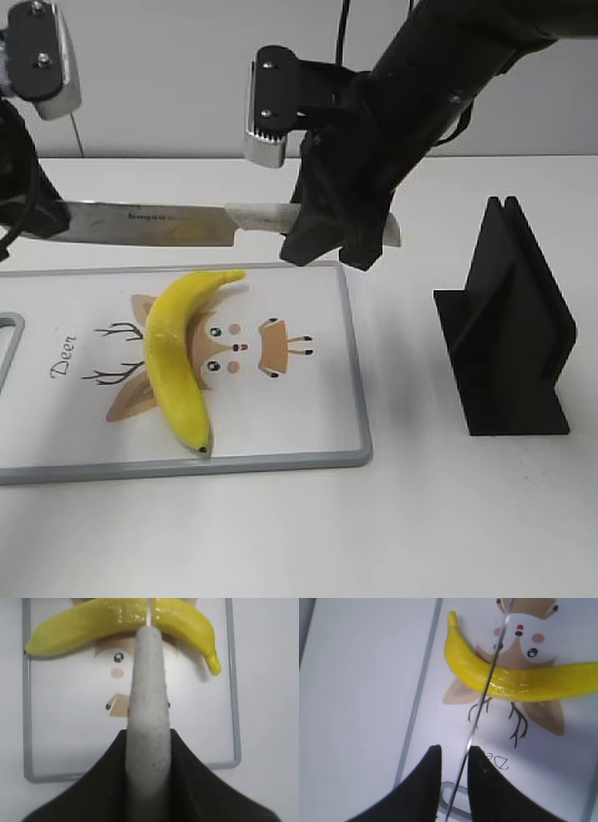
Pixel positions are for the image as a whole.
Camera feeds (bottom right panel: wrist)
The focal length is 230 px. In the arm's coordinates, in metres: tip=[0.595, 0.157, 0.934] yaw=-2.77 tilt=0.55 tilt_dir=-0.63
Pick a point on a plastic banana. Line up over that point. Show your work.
Plastic banana: at (509, 678)
Spot straight below the gripper: (493, 742)
Error right in the picture ≈ 0.021 m
Error up in the picture ≈ 0.067 m
Picture right, in the arm's axes = (cos(yaw), sin(yaw)) = (cos(-2.77), sin(-2.77)) = (-0.932, -0.363)
Picture up, in the arm's axes = (-sin(yaw), cos(yaw)) = (0.363, -0.932)
Move = error right · picture right + error up · picture up = 0.021 · (-0.932, -0.363) + 0.067 · (0.363, -0.932) = (0.005, -0.070) m
Goal = tip + move = (0.595, 0.157) + (0.005, -0.070) = (0.600, 0.087) m
Distance to move = √(0.005² + (-0.070)²) = 0.070 m
Lined up to begin with (within 0.02 m)? 0.070 ≥ 0.02, so no
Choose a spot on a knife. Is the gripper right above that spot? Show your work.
Knife: at (486, 686)
Spot straight below the gripper: (493, 742)
Error right in the picture ≈ -0.003 m
Error up in the picture ≈ 0.059 m
Picture right, in the arm's axes = (cos(yaw), sin(yaw)) = (cos(-2.77), sin(-2.77)) = (-0.932, -0.363)
Picture up, in the arm's axes = (-sin(yaw), cos(yaw)) = (0.363, -0.932)
Move = error right · picture right + error up · picture up = -0.003 · (-0.932, -0.363) + 0.059 · (0.363, -0.932) = (0.024, -0.054) m
Goal = tip + move = (0.595, 0.157) + (0.024, -0.054) = (0.619, 0.103) m
Distance to move = √(0.024² + (-0.054)²) = 0.059 m
Lined up (within 0.02 m)? 0.059 ≥ 0.02, so no
